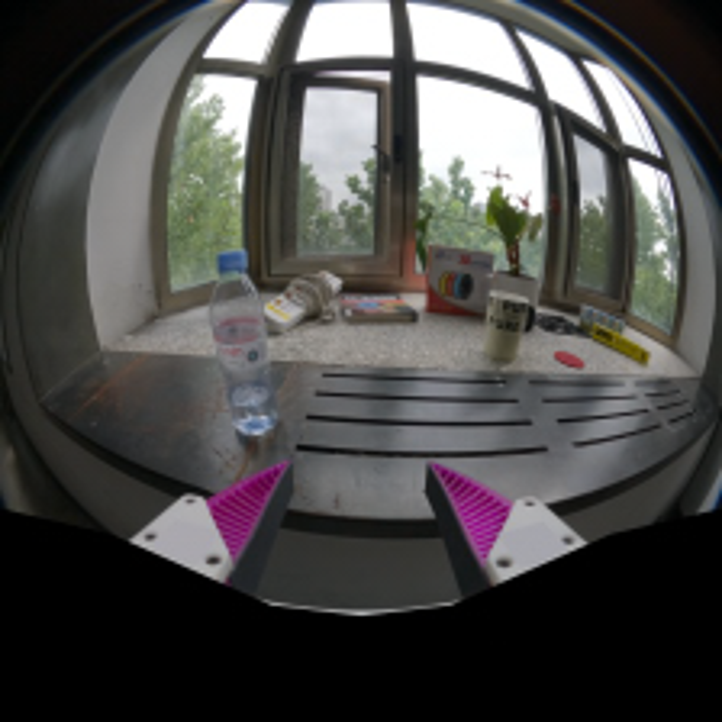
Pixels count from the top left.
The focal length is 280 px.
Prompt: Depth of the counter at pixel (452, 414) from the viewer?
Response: about 0.374 metres

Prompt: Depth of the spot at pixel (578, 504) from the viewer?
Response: about 0.220 metres

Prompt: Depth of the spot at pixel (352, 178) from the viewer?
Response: about 0.954 metres

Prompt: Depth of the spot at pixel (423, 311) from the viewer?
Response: about 0.867 metres

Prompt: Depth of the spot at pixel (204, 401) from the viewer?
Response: about 0.383 metres

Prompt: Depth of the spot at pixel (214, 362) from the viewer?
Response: about 0.500 metres

